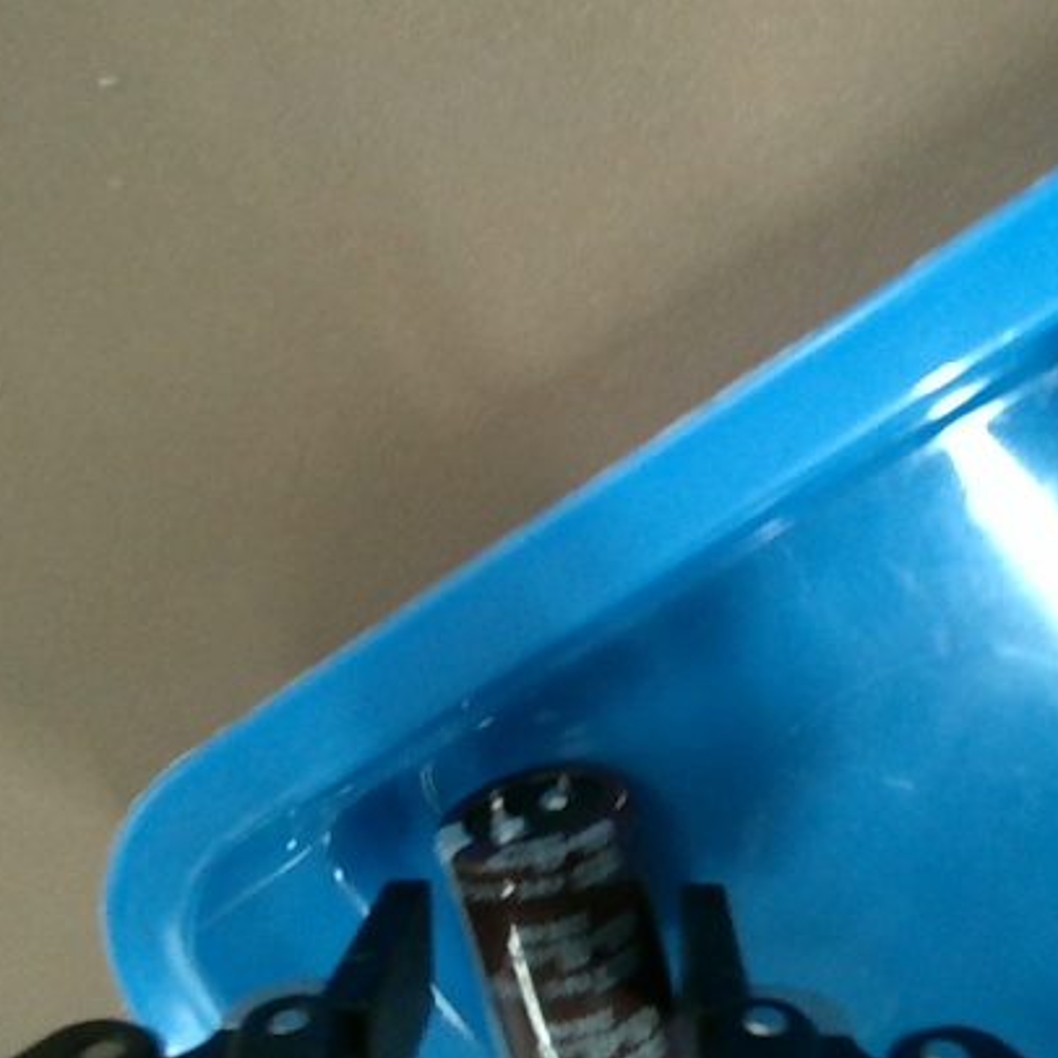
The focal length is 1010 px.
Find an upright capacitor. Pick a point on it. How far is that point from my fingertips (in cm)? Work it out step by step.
Where the fingertips would meet: pixel (552, 974), depth ≈ 16.4 cm
Upright capacitor: pixel (566, 970), depth ≈ 13.9 cm
Forward = object depth - fingertip depth = 13.9 - 16.4 = -2.5 cm
Right of the fingertips ≈ 0.4 cm
Down from the fingertips ≈ -1.0 cm
Straight-line distance = √(forward² + right² + down²) = √((-2.5)² + 0.4² + (-1.0)²) = 2.7 cm
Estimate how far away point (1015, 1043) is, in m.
0.170
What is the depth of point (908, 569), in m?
0.149
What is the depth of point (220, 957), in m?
0.148
